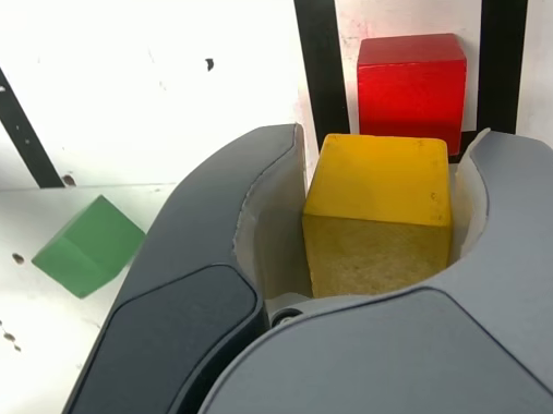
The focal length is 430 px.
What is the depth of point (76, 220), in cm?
25.0
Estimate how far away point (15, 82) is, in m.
0.24
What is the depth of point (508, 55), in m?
0.19
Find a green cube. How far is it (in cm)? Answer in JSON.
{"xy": [89, 244], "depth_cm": 24.9}
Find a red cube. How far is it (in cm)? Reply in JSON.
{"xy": [411, 86], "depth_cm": 15.9}
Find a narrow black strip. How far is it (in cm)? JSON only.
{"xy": [2, 90], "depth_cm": 24.2}
